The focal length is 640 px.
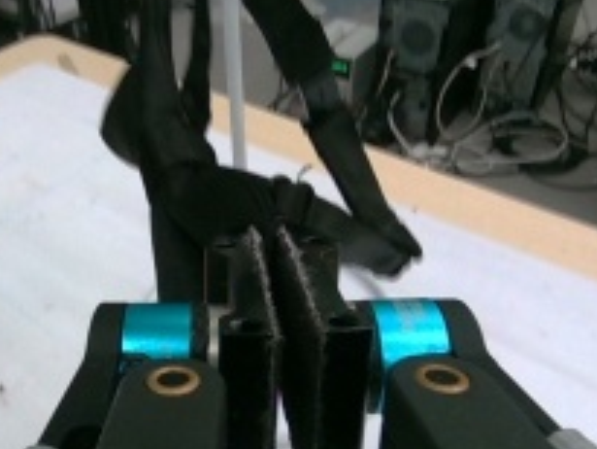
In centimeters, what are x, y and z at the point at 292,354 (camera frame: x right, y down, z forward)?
(-0.1, 1.9, 9.1)

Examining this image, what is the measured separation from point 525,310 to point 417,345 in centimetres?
28.0

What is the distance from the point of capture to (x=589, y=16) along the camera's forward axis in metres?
2.243

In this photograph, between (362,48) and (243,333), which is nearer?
(243,333)

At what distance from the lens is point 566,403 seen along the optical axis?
301 millimetres

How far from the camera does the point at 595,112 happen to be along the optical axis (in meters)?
1.822

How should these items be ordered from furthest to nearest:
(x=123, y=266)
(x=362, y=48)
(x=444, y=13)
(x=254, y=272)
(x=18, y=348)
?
(x=362, y=48), (x=444, y=13), (x=123, y=266), (x=18, y=348), (x=254, y=272)

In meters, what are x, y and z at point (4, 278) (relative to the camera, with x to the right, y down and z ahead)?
(-0.174, 0.032, 0.353)

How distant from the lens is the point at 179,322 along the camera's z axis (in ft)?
0.286

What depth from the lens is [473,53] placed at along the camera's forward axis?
1.660 m

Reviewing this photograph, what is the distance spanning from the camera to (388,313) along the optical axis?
8.9 centimetres

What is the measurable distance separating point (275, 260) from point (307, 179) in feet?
1.072

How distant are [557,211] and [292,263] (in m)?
1.497

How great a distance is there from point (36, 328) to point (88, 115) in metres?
0.235

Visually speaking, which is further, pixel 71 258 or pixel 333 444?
pixel 71 258

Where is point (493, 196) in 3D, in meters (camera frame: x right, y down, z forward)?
(0.128, -0.018, 0.450)

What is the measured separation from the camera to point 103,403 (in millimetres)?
73

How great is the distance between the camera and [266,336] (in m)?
0.079

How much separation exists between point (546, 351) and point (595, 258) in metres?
0.105

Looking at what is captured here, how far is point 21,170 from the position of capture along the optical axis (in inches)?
17.38

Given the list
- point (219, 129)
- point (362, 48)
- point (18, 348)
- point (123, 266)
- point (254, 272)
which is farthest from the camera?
point (362, 48)

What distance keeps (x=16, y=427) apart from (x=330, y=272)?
0.241 metres

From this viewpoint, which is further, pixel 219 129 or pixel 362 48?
pixel 362 48
